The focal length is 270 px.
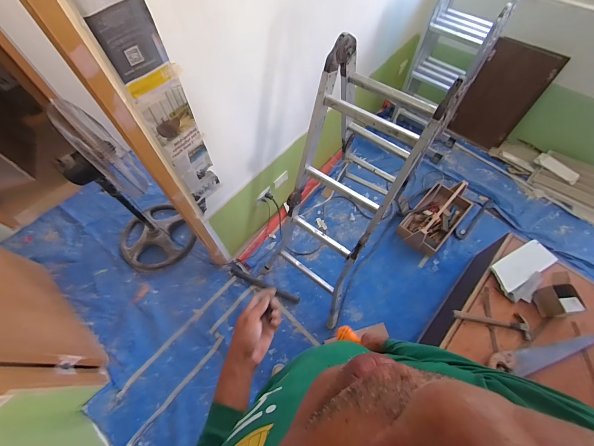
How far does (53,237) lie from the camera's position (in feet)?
5.78

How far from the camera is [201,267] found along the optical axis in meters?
1.67

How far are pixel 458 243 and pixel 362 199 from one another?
1.02 m

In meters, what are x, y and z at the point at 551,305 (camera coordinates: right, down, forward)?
(1.057, 0.344, 1.127)

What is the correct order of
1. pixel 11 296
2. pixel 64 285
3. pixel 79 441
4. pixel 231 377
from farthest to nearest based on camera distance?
pixel 64 285 → pixel 79 441 → pixel 11 296 → pixel 231 377

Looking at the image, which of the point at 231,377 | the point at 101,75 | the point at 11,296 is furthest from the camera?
the point at 11,296

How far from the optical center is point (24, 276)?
4.124 ft

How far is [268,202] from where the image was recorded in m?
1.57

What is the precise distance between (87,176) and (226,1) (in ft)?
2.99

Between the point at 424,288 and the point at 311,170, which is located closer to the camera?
the point at 311,170

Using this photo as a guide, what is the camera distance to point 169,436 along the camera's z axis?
1.27 m

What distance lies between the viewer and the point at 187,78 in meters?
0.91

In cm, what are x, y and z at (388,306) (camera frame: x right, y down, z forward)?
(50.8, 46.4, 150.3)

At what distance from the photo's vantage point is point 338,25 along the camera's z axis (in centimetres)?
122.3

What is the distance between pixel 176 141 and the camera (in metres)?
0.89

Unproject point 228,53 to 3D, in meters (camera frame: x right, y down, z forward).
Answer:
(-0.239, -0.593, 0.950)

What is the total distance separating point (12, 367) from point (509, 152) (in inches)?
115.07

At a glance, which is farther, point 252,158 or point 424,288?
point 424,288

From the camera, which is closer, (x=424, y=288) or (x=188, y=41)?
(x=188, y=41)

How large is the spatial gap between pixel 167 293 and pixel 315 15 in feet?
5.33

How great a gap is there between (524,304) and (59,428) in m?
2.12

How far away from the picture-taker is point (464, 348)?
3.660 feet

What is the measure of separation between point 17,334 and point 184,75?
1190mm
